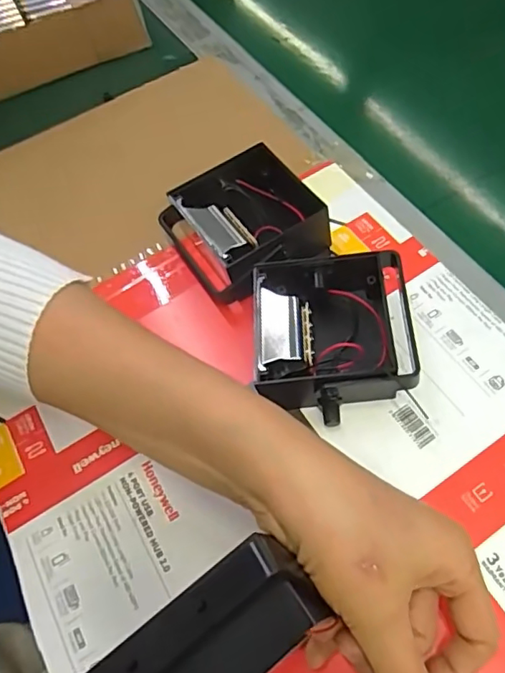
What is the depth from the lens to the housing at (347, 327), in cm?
33.8
